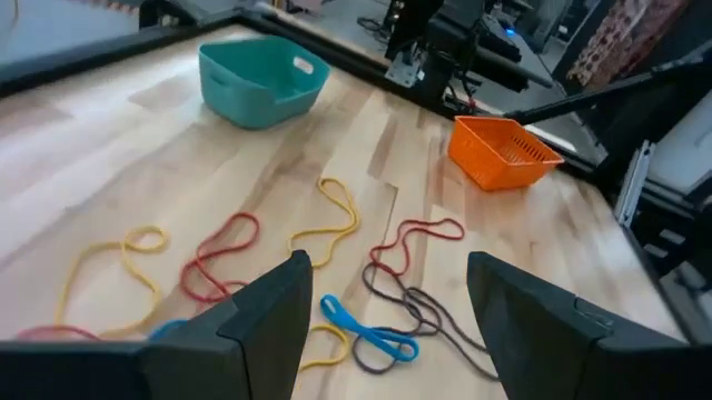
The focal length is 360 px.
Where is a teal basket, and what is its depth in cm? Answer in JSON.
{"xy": [283, 79], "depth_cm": 51.2}
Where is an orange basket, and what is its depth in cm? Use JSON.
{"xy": [478, 153], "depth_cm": 49.1}
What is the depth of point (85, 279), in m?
0.23
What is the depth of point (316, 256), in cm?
30.8
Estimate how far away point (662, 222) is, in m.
0.67
